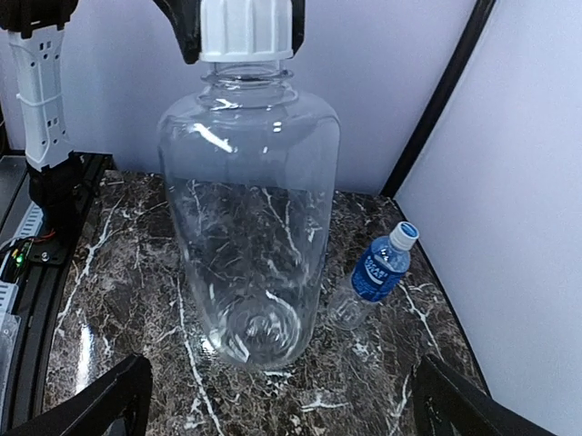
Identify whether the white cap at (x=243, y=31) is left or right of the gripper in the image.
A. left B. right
A.
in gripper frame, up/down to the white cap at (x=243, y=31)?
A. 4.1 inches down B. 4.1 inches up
B.
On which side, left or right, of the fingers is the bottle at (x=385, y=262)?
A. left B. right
B.
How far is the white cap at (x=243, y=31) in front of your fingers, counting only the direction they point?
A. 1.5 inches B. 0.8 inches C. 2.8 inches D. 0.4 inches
A.
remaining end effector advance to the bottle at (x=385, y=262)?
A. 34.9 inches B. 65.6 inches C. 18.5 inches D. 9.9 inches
D.
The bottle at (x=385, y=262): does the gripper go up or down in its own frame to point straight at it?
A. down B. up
A.
